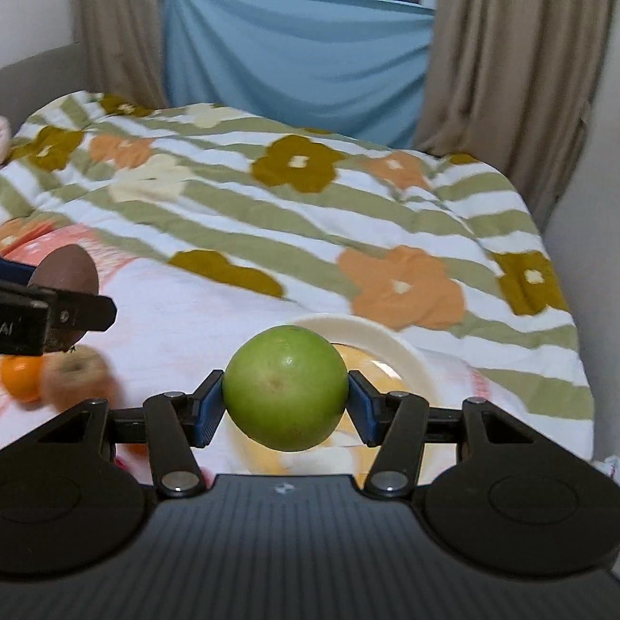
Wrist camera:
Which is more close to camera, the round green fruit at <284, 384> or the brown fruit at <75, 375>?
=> the round green fruit
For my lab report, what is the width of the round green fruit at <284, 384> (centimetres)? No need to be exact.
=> 4cm
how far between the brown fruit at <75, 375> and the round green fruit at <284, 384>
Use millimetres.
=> 221mm
